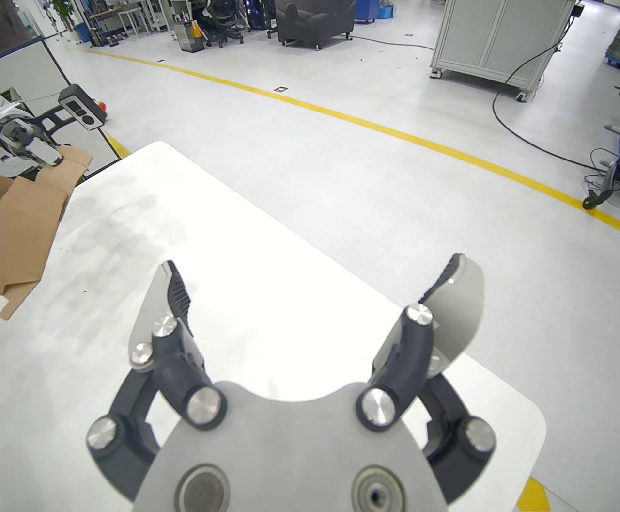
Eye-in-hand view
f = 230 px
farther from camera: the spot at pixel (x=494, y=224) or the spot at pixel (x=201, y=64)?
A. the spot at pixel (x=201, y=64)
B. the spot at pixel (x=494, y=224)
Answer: A.
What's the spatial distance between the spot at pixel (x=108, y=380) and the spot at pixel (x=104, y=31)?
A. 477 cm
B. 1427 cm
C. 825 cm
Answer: A.
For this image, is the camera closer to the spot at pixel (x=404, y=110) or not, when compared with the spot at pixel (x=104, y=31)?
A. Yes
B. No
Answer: A.
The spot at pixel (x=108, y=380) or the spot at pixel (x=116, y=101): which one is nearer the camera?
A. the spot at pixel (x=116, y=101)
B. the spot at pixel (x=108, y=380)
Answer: B.
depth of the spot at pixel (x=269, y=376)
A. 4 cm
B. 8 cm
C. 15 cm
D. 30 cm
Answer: D.
